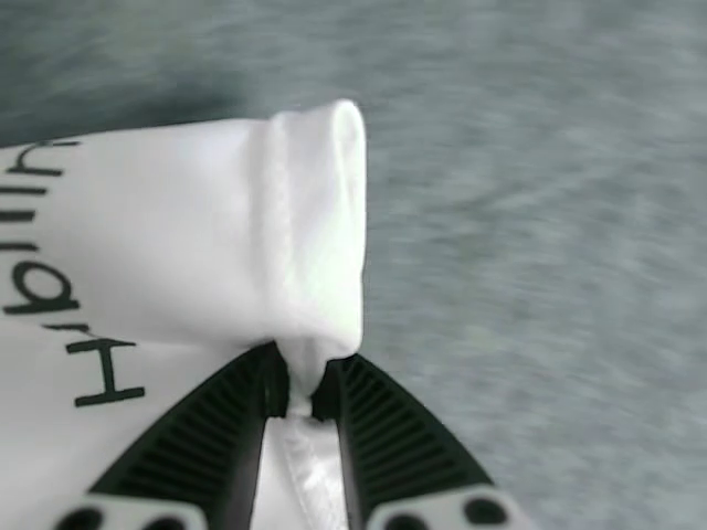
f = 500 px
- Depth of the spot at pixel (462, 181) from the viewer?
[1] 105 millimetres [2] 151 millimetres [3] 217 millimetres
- 2
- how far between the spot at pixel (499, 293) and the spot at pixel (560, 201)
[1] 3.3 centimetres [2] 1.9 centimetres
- 1
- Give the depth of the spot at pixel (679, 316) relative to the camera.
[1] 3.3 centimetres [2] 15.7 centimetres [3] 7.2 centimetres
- 2
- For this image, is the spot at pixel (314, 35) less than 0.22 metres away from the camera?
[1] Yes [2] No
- 1
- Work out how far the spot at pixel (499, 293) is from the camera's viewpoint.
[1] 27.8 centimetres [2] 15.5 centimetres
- 2
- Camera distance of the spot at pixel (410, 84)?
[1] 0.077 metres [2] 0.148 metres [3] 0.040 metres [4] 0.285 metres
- 2
